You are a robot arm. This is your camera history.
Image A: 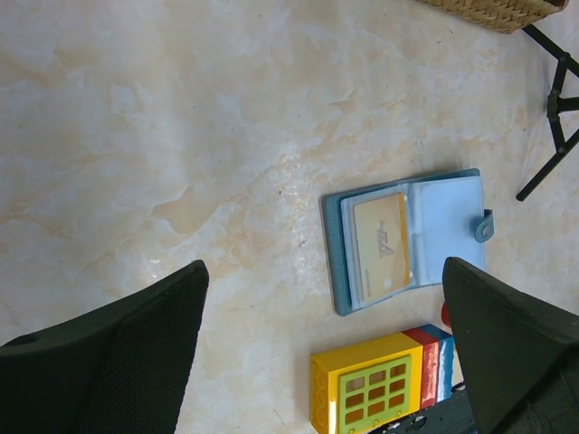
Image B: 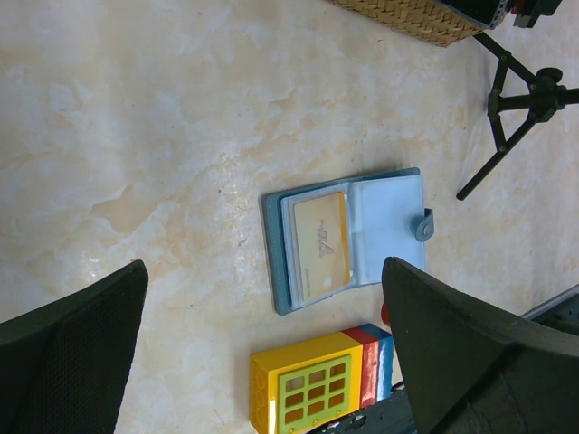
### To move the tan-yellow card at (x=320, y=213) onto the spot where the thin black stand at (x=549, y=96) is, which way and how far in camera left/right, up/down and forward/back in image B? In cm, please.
right: 22.4cm, up: 11.1cm, forward: 3.9cm

